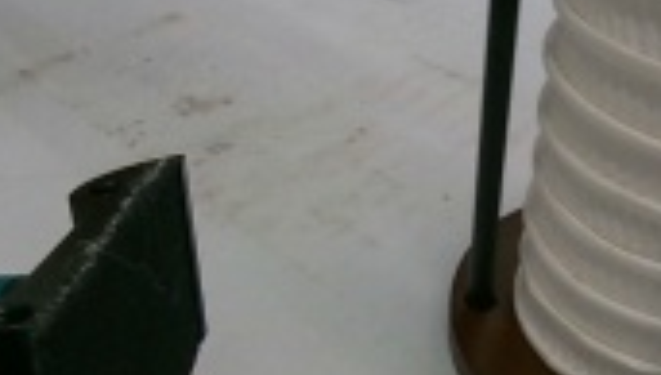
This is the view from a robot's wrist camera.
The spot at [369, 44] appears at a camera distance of 14.3 inches.
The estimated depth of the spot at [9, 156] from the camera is 12.0 inches.
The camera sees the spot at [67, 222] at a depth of 10.7 inches.
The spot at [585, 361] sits 7.4 inches from the camera.
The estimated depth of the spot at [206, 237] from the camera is 10.4 inches.
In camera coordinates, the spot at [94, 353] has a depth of 3.2 inches.
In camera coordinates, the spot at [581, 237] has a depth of 6.8 inches.
